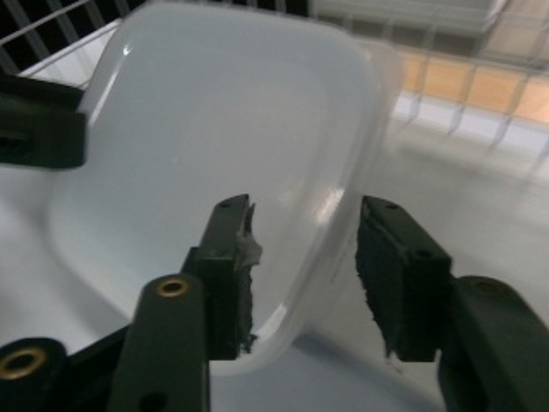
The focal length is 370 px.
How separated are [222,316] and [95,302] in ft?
0.510

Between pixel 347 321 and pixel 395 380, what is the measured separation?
0.029 meters

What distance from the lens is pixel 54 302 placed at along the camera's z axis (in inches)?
8.10

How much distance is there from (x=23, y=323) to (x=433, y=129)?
0.862 feet

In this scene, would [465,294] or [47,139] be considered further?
[47,139]

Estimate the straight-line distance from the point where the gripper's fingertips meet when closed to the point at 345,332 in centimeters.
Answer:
6.9

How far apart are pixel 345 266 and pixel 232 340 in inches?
4.21

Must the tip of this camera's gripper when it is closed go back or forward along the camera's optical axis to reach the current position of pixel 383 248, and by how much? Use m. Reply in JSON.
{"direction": "back", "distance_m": 0.023}

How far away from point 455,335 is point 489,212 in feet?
0.452

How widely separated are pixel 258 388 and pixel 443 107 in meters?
0.207

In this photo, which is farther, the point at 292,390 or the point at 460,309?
the point at 292,390

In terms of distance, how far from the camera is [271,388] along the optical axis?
0.536 feet

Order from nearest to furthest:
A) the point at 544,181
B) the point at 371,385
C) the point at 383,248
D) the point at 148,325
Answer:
the point at 148,325 → the point at 383,248 → the point at 371,385 → the point at 544,181

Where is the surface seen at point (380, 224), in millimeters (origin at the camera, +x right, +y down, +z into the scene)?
(26, 4, 92)

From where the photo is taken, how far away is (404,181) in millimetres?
208

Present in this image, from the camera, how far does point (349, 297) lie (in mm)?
168

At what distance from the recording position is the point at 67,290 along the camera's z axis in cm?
21.0

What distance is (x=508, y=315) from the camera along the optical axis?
6.6cm

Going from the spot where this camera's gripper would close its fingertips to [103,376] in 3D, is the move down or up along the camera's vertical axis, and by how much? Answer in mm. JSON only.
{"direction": "down", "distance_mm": 24}

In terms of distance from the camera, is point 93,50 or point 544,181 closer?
point 544,181

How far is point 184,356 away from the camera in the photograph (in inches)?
2.18

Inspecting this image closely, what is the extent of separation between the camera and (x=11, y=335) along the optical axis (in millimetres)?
196

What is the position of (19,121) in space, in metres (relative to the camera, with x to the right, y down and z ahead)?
(-0.089, -0.030, 0.129)

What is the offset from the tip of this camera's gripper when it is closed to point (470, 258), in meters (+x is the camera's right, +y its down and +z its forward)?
(0.083, 0.018, 0.061)

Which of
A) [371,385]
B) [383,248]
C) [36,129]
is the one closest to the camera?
[383,248]

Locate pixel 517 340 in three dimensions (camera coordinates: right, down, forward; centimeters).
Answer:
(4.0, 2.2, 6.1)

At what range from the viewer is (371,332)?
0.157 m
